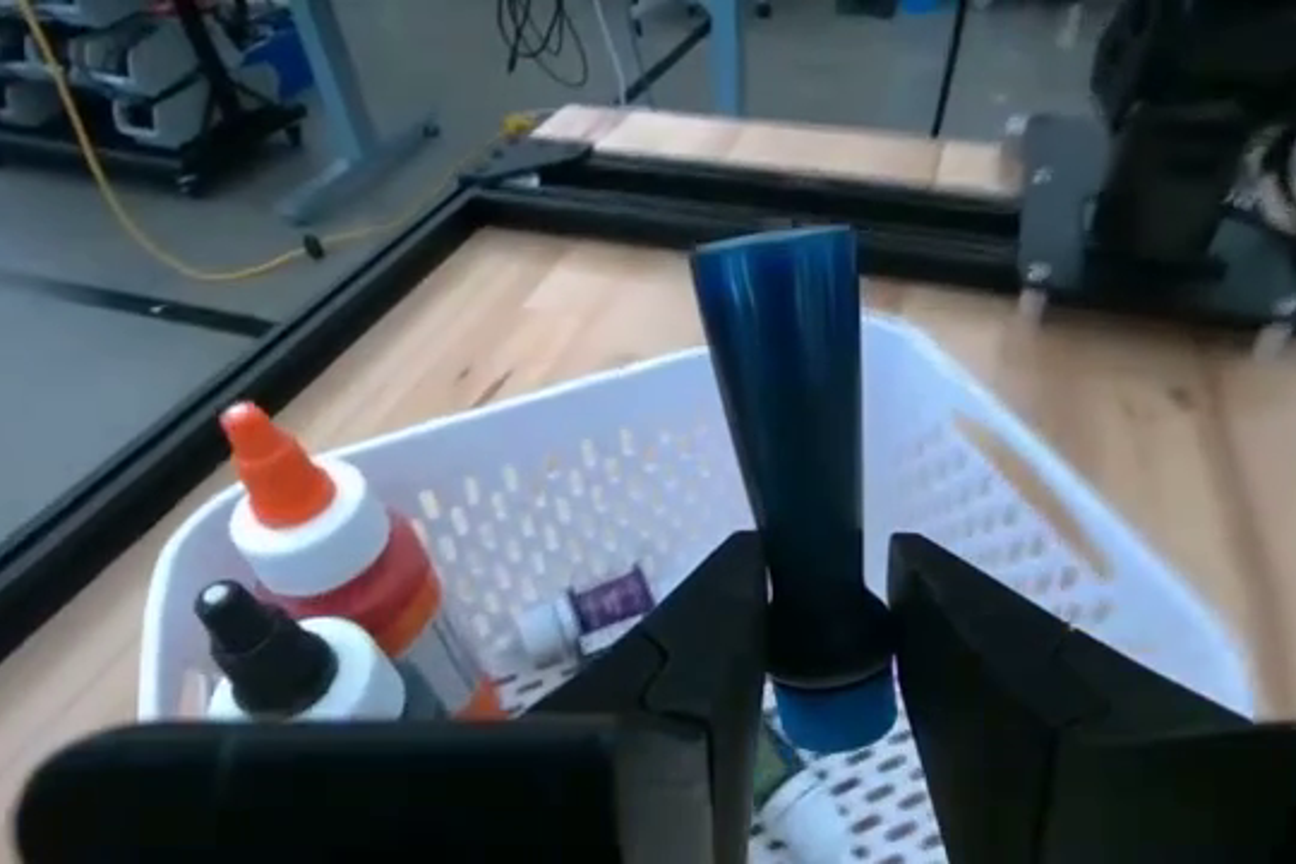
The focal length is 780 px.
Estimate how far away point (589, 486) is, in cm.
22.3
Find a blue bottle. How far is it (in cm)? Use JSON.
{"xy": [790, 433], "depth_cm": 9.0}
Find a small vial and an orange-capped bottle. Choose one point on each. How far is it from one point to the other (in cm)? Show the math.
Small vial: pixel (582, 618), depth ~ 23.3 cm
Orange-capped bottle: pixel (322, 541), depth ~ 15.2 cm
Difference in the image plane ~ 4.7 cm
Depth difference = 23.3 - 15.2 = 8.1 cm
Distance = sqrt(difference in the image plane**2 + depth difference**2) = sqrt(4.7**2 + 8.1**2) = 9.4 cm
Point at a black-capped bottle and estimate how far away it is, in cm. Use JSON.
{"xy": [289, 673], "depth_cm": 11.7}
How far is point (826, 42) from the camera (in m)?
3.15
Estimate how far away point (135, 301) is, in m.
1.91
